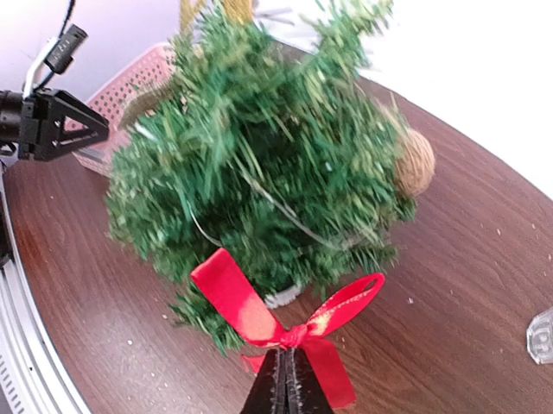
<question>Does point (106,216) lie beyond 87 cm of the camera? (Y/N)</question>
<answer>N</answer>
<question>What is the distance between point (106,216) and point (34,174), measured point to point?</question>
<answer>24.3 cm</answer>
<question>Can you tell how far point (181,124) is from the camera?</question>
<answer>10.3 cm</answer>
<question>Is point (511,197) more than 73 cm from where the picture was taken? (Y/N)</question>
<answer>N</answer>
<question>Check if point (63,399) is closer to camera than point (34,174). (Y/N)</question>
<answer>Y</answer>
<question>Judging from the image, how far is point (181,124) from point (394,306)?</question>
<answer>29.8 cm</answer>
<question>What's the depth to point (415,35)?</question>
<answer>43.3 cm</answer>
